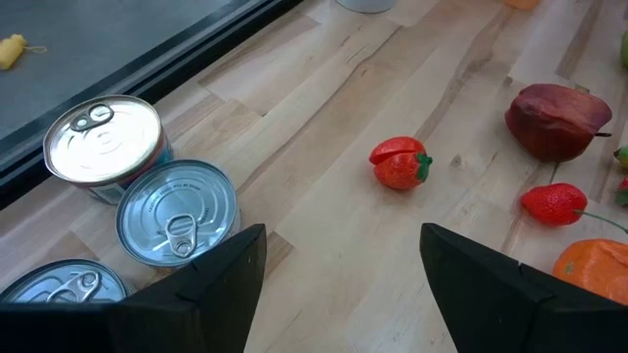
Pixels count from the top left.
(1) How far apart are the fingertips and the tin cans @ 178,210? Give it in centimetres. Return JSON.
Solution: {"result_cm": 16.6}
